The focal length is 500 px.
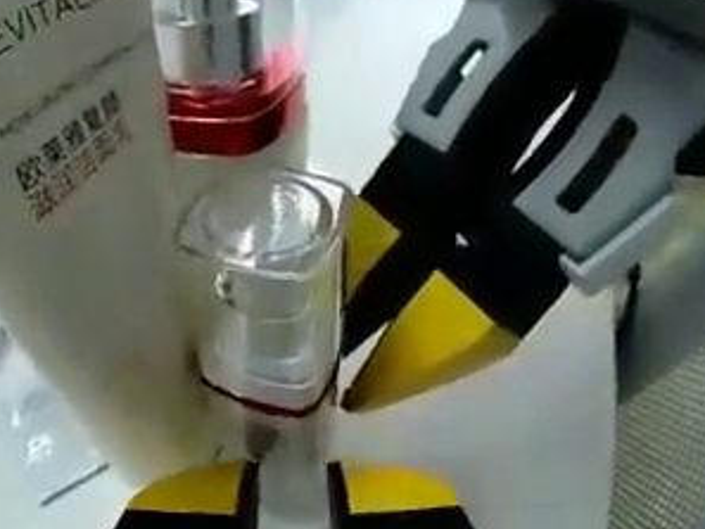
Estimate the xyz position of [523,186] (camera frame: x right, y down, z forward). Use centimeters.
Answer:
(4.0, -1.8, 11.1)

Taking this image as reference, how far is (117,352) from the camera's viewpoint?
0.083m

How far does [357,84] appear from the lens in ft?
1.339

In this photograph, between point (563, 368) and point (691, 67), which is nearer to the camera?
point (691, 67)

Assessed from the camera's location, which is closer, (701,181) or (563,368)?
(701,181)

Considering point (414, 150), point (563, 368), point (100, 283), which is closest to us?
point (100, 283)

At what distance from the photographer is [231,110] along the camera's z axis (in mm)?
99

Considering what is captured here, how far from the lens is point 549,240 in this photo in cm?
10.4

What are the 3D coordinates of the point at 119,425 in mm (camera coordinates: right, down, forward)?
(-48, 34, 93)

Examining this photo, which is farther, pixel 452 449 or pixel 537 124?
pixel 452 449

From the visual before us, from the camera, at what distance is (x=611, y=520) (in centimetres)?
16.3

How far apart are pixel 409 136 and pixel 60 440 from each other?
0.552 ft

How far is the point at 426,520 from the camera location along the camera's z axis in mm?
82

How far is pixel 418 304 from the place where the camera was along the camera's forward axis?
0.389 ft

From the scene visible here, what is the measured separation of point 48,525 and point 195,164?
5.71 inches

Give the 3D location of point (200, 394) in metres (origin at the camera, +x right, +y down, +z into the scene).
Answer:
(-0.035, 0.031, 0.112)

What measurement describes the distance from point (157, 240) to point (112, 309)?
0.051 ft

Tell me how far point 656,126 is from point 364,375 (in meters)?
0.091

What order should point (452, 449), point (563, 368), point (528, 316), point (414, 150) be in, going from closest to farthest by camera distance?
1. point (528, 316)
2. point (414, 150)
3. point (452, 449)
4. point (563, 368)

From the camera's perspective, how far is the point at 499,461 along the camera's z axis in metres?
0.179

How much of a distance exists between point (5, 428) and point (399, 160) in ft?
0.606

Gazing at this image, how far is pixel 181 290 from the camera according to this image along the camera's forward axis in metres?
0.094

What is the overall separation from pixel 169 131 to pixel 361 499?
3.15 inches
